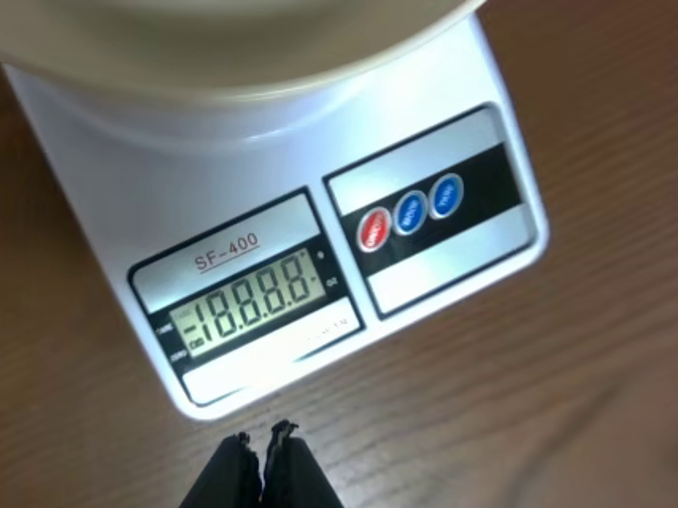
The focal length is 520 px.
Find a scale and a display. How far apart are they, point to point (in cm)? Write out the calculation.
Scale: pixel (288, 237), depth ≈ 17.7 cm
Display: pixel (232, 310), depth ≈ 17.8 cm
Offset in the image plane ≈ 3.1 cm
Depth offset = 17.8 - 17.7 = 0.1 cm
Distance = √(offset in the image plane² + depth offset²) = √(3.1² + 0.1²) = 3.1 cm
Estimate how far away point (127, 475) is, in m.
0.194
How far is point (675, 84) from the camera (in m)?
0.210
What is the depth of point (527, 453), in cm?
21.1
